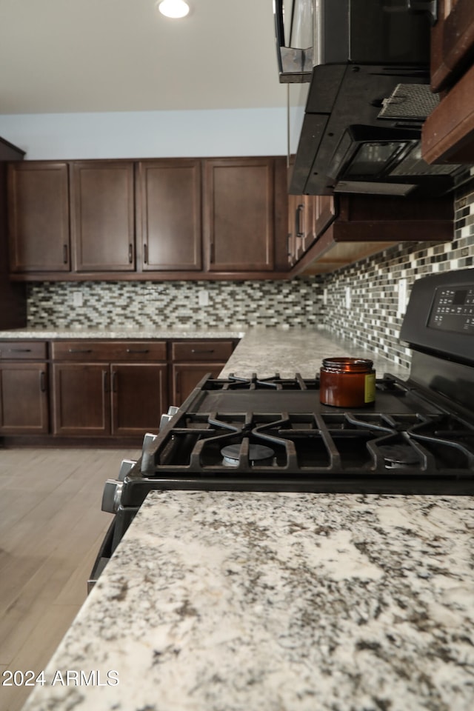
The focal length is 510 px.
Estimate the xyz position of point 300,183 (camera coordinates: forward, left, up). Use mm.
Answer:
(1475, -182, 496)

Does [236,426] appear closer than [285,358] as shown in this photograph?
Yes

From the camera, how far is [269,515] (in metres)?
0.55

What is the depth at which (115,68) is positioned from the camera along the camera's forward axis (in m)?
3.27

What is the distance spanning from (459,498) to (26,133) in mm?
4475

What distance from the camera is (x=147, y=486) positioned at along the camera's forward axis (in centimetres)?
62

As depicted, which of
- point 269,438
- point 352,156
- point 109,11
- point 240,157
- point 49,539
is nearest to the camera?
point 269,438

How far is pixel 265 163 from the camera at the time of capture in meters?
3.83

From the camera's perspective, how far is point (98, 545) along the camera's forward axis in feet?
7.17

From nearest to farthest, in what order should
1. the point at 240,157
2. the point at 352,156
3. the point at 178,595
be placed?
the point at 178,595 → the point at 352,156 → the point at 240,157

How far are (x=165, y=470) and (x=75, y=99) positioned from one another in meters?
3.91

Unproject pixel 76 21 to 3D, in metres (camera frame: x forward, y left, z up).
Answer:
(2.75, 0.86, 1.79)

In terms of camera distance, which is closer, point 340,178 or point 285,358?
point 340,178

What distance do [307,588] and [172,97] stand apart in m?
3.98

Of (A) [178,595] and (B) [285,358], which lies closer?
(A) [178,595]

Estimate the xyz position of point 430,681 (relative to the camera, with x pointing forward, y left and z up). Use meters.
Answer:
(0.30, -0.11, -0.19)

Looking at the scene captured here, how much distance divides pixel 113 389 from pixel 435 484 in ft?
10.7

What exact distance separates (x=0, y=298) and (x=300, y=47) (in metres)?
3.51

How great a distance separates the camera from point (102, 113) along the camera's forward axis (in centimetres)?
406

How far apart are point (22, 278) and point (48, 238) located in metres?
0.37

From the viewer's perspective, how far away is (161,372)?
11.9ft

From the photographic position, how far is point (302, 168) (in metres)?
1.32

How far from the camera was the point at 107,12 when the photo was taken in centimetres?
267
